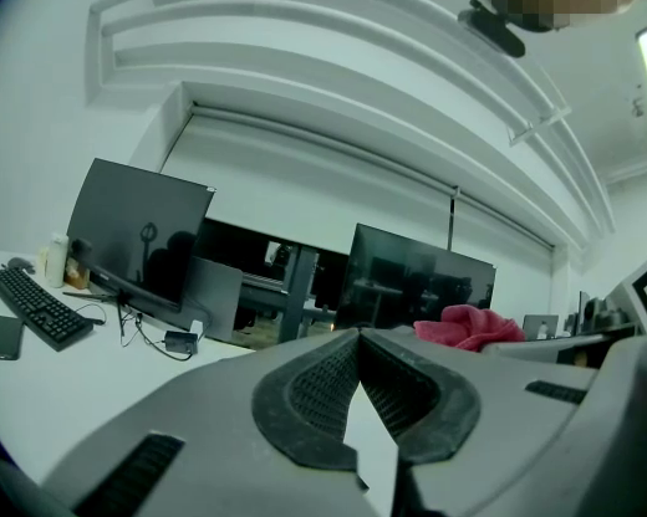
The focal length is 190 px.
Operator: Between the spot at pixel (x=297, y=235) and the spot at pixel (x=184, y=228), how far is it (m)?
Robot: Best guess: 0.493 m.
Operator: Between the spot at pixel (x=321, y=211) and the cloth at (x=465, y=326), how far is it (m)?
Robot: Best guess: 0.825 m.
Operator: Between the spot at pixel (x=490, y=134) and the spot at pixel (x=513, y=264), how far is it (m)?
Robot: Best guess: 1.065 m.
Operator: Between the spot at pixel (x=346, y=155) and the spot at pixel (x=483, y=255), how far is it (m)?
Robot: Best guess: 1.152 m.
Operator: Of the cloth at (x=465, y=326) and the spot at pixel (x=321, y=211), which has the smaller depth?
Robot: The cloth at (x=465, y=326) is closer to the camera.
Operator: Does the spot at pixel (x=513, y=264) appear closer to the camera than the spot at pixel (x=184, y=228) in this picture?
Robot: No.
